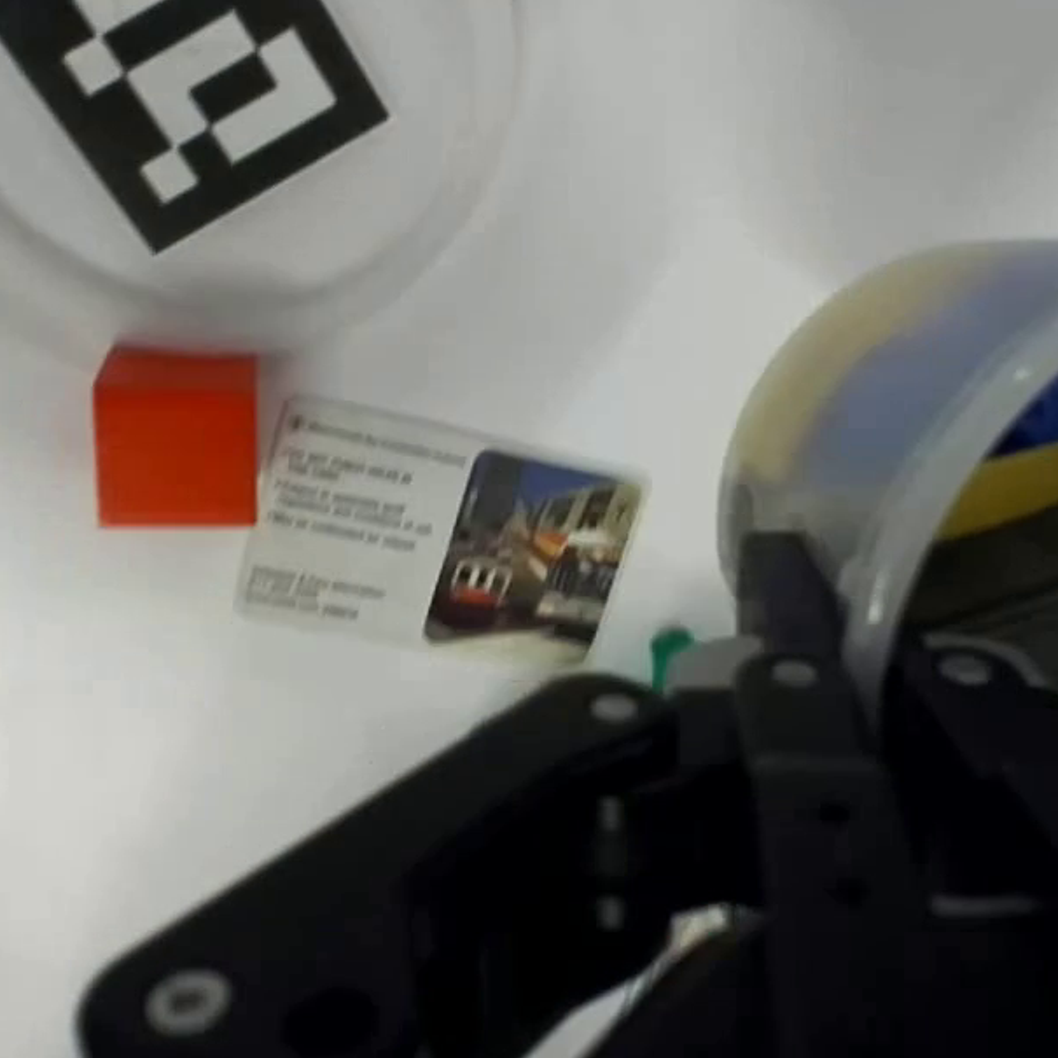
The true width of the red block at (180, 439) is 30 millimetres.
In the real scene, the red block at (180, 439) and the picture card at (445, 529) are separated by 70 millimetres, point to point.
Looking at the black-and-white marker at (184, 49) and the picture card at (445, 529), the one further back is the picture card.
